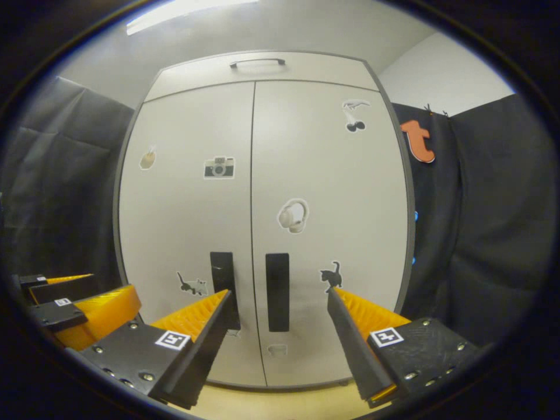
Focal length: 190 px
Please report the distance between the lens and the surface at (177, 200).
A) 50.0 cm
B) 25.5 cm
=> B) 25.5 cm
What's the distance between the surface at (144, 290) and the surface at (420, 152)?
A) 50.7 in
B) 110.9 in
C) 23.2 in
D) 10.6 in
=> A) 50.7 in
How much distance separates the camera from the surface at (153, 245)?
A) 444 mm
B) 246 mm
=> B) 246 mm
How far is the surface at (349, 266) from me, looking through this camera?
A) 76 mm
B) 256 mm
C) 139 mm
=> B) 256 mm
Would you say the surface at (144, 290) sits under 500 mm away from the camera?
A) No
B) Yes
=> B) Yes
